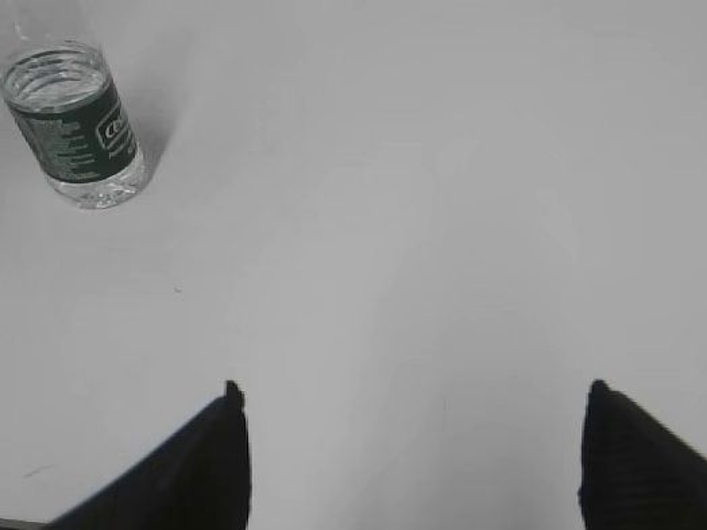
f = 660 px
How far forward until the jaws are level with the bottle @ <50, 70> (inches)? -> Around 10.9 in to go.
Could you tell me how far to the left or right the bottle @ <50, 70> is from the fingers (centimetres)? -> That's 18.8 cm left.
